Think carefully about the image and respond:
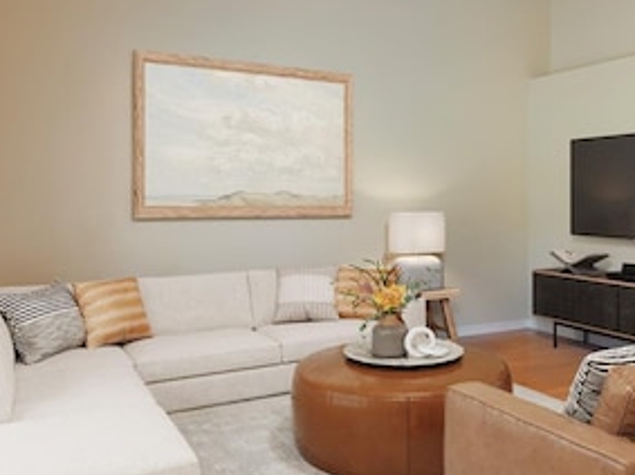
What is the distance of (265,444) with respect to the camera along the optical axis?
11.5 ft

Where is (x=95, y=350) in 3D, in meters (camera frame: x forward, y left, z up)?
(4.13, 1.24, -0.64)

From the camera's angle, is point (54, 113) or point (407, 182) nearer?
point (54, 113)

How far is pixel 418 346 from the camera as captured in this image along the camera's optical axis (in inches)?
135

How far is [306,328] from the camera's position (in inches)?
181

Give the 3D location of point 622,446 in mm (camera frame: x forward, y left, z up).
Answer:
(1661, -785, -537)

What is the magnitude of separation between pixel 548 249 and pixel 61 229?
4082mm

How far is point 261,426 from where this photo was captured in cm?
377

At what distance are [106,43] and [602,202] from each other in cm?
400

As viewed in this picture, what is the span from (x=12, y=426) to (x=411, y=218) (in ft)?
10.5

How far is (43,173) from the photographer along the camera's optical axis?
15.5 ft

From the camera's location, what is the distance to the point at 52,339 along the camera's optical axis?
13.2 feet

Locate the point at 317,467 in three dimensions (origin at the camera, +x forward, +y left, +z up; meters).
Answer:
(3.18, -0.02, -1.05)

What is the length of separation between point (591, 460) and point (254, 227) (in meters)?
3.82

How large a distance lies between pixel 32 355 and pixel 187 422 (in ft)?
2.97

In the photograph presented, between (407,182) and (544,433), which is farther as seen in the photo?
(407,182)

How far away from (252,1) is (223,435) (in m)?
3.18

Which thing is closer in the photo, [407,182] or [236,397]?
[236,397]

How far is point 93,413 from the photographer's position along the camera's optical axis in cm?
291

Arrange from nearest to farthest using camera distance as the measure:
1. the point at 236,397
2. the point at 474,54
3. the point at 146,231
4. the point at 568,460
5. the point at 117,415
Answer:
1. the point at 568,460
2. the point at 117,415
3. the point at 236,397
4. the point at 146,231
5. the point at 474,54

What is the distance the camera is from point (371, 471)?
2972 mm

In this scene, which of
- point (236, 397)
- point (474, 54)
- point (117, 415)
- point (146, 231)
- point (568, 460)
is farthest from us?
point (474, 54)

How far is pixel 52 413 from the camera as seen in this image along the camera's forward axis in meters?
3.01
